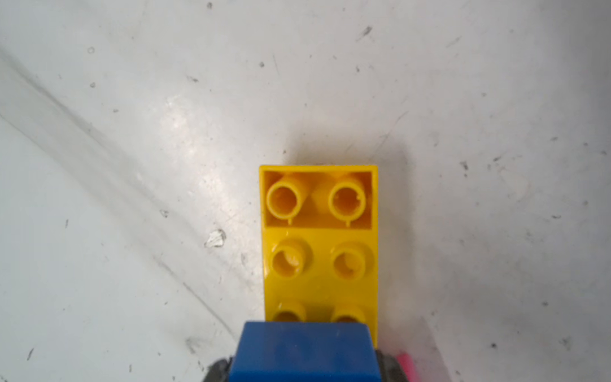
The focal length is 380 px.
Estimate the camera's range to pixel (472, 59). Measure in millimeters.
Pixel (472, 59) sits about 103 millimeters away.
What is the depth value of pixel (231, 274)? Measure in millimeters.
Looks like 129 millimeters.
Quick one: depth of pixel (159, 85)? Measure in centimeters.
Estimated at 11.9 centimeters.
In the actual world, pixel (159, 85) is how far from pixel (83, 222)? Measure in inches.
My estimate is 2.1 inches.
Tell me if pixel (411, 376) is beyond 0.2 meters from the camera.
no
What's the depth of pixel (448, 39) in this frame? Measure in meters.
The depth is 0.102 meters.
